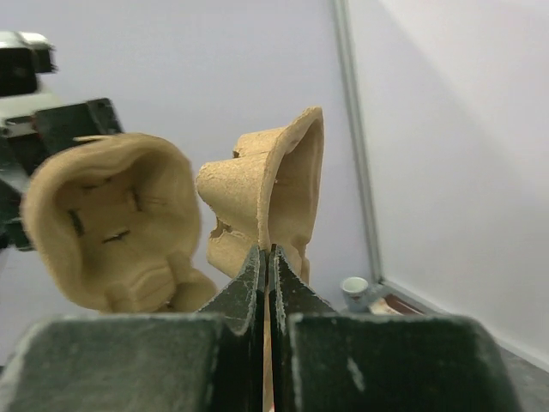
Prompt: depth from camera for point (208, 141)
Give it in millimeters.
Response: Approx. 761 mm

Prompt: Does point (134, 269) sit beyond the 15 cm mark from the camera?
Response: Yes

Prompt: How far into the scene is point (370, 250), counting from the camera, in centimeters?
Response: Approx. 105.5 cm

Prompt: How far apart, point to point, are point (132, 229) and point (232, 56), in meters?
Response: Approx. 0.606 m

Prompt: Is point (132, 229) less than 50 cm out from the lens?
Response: Yes

